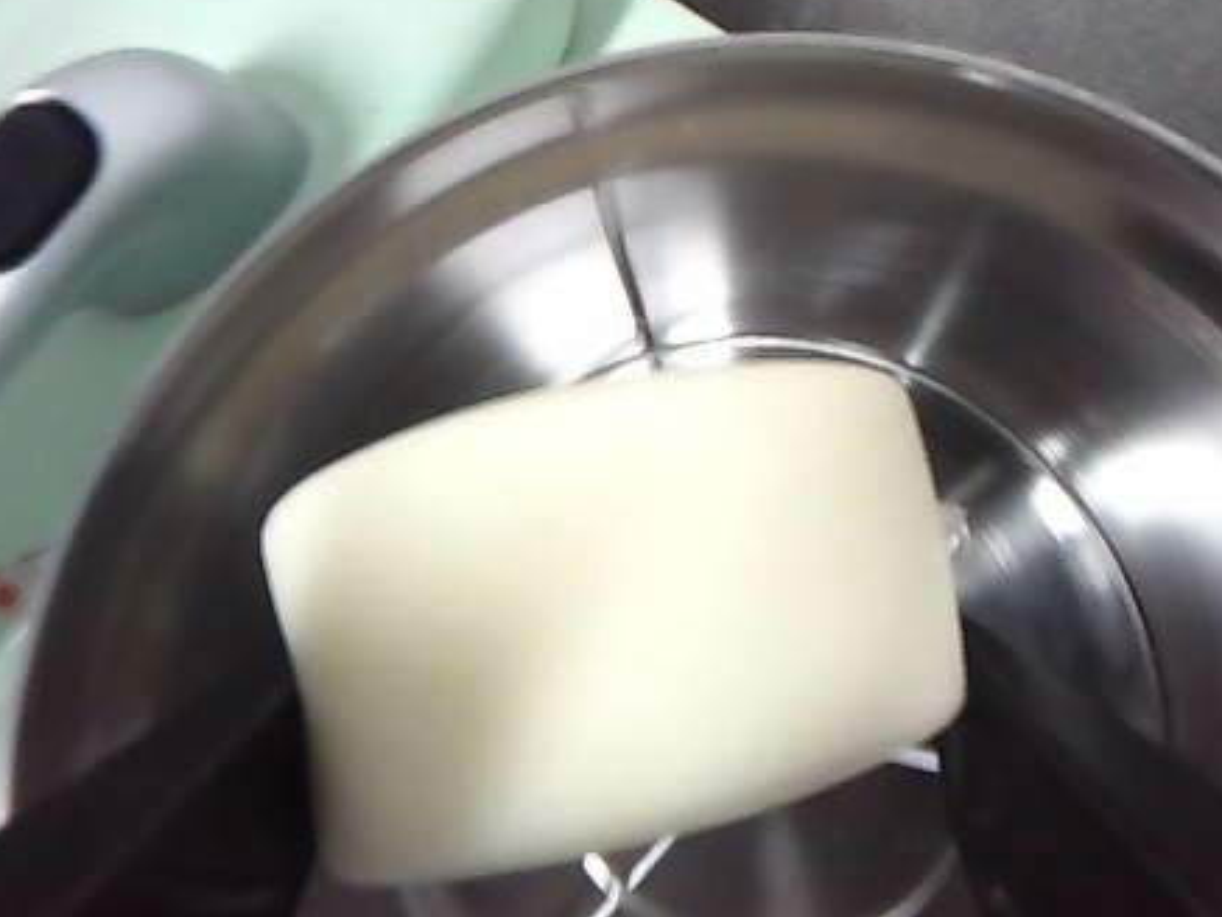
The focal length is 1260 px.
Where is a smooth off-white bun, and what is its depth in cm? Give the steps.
Pixel: (624, 658)
Endpoints: (297, 677), (950, 546)
Apparent size = √((950 - 297)² + (677 - 546)²) = 666 px
Physical size ≈ 5.9 cm
Depth = focal length · physical size / apparent size = 1260 · 5.9 / 666 = 11.2 cm
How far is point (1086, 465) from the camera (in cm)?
15.1
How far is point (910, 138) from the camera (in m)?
0.137
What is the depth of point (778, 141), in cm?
14.0
